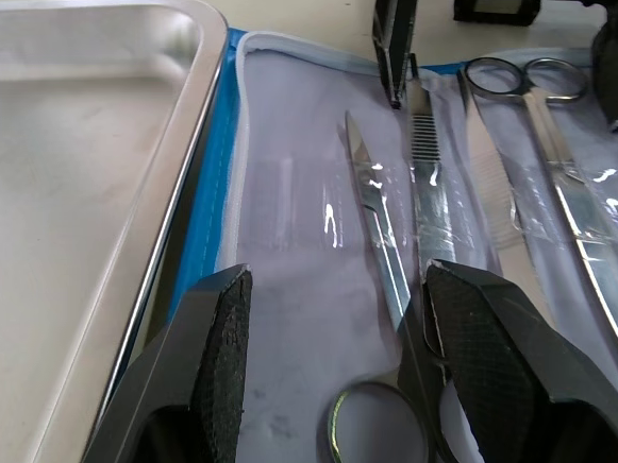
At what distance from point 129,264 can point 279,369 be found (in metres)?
0.05

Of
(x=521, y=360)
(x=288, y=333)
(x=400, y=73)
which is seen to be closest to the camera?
(x=521, y=360)

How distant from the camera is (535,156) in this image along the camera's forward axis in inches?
5.45

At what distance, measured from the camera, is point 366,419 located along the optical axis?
0.09 meters

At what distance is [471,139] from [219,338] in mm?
114

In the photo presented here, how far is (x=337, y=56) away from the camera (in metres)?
0.17

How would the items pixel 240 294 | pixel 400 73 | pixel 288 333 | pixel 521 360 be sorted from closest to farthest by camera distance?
pixel 521 360 < pixel 240 294 < pixel 288 333 < pixel 400 73

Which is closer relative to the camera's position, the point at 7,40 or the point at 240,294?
the point at 240,294

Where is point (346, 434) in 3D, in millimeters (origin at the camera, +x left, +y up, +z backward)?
(-8, -45, -92)

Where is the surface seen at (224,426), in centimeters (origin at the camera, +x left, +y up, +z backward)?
(1.4, -3.2, -6.8)

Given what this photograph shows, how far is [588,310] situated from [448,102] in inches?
3.41

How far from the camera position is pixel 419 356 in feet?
0.33

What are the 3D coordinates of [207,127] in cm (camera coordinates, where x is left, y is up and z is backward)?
(3.3, 3.4, -13.6)

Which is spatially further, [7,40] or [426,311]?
[7,40]

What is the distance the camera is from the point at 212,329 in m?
0.07

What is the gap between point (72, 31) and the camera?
0.17 metres

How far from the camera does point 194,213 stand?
4.56 inches

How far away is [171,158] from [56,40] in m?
0.11

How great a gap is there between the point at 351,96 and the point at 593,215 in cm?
8.8

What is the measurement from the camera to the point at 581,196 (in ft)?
0.41

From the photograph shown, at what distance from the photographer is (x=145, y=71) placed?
0.18 metres

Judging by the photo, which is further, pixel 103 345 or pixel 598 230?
pixel 598 230

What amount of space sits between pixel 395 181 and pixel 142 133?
10.5cm
